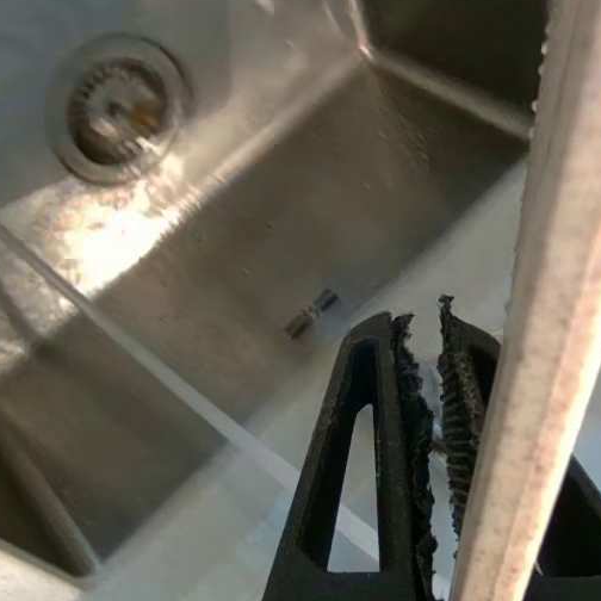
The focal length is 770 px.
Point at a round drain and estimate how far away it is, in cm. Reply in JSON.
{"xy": [119, 97], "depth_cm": 58.6}
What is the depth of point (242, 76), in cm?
65.5
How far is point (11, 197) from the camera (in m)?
0.567
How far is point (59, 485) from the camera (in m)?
0.580
